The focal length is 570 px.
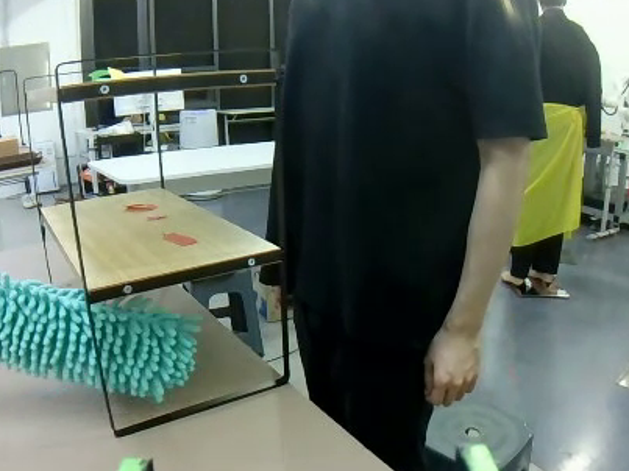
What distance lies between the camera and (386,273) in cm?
72.0

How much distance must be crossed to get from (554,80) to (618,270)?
1492 millimetres

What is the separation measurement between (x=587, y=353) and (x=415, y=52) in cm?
219.6

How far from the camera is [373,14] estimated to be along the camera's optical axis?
25.18 inches

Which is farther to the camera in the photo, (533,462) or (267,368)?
(533,462)

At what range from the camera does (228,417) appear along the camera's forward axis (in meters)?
0.563

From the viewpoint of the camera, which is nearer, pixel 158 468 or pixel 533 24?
pixel 158 468

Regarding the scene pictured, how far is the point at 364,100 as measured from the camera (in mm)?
666

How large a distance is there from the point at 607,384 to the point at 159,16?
5.976 metres

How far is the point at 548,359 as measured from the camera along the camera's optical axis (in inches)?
91.13

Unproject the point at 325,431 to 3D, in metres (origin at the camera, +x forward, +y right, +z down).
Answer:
(0.540, 0.012, 0.196)

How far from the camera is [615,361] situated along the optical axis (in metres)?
2.268

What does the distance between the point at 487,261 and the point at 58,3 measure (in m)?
6.365

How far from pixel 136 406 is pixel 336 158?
399mm

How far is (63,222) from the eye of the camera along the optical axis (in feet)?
2.324

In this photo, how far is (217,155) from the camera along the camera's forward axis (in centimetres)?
237.1

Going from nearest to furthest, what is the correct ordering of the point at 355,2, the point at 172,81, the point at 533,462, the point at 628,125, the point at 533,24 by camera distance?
the point at 172,81
the point at 533,24
the point at 355,2
the point at 533,462
the point at 628,125

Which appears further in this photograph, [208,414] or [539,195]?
[539,195]

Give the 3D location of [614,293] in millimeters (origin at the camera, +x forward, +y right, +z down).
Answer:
(3021, 1797, 303)

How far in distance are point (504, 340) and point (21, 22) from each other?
579.5 cm

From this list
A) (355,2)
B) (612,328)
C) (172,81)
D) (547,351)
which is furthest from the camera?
(612,328)

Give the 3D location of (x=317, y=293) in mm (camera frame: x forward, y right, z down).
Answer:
(820, 5, 85)

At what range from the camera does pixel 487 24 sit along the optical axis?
57.5cm
